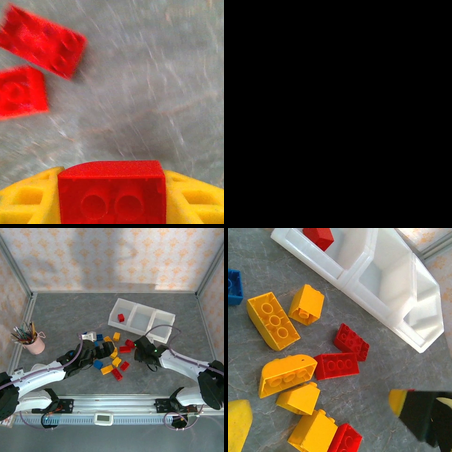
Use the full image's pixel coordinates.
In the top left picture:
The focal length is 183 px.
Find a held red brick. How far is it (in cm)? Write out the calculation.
Position in the image: (112, 189)
Edge pixels: (59, 192), (165, 192)
Apparent span = 165 - 59 = 106 px
True span ≈ 4.3 cm
Distance from the camera = focal length * true span / apparent span = 183 * 4.3 / 106 = 7.4 cm
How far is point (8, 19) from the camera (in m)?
0.129
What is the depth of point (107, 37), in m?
0.139
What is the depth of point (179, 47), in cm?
13.2
